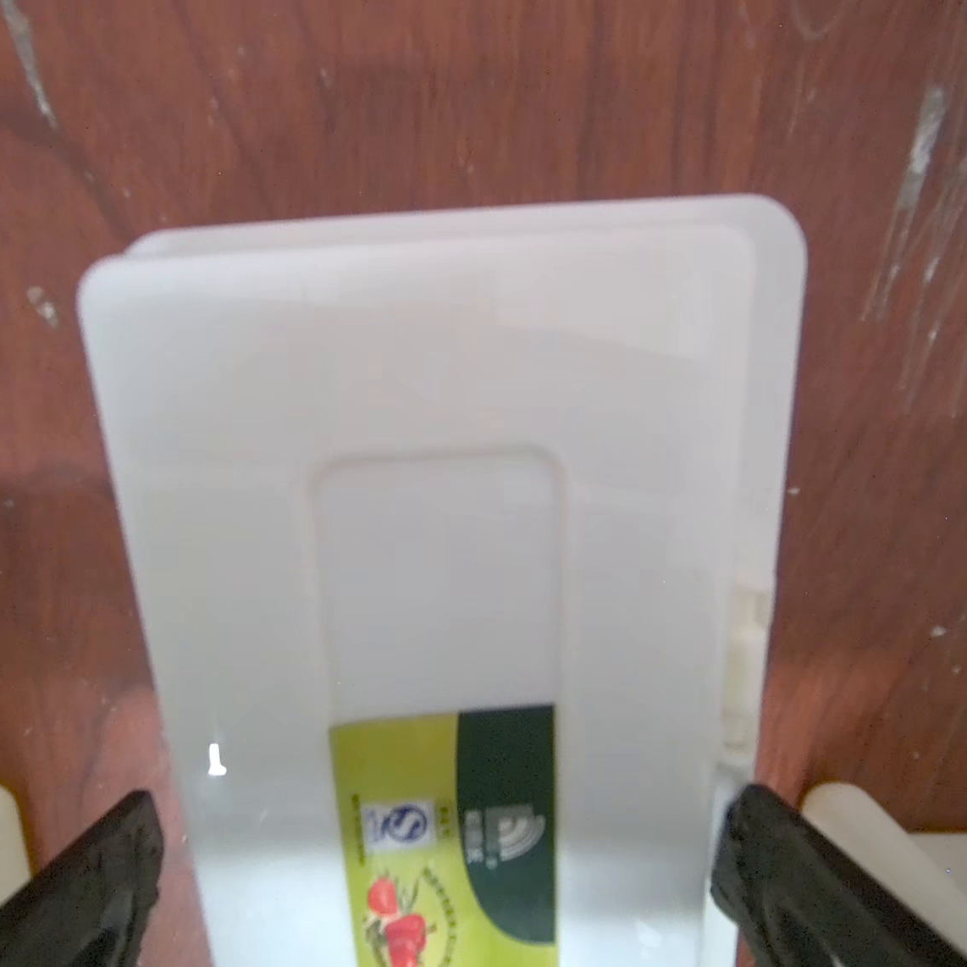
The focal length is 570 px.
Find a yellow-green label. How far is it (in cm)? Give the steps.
Position in the image: (445, 785)
Endpoints: (346, 865), (555, 860)
Apparent span = √((555 - 346)² + (865 - 860)²) = 209 px
Physical span ≈ 3.4 cm
Distance from the camera = focal length · physical span / apparent span = 570 · 3.4 / 209 = 9.3 cm
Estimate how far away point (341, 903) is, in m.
0.095
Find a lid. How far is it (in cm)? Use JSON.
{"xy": [445, 428], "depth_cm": 8.0}
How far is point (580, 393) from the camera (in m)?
0.081
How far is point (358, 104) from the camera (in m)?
0.086
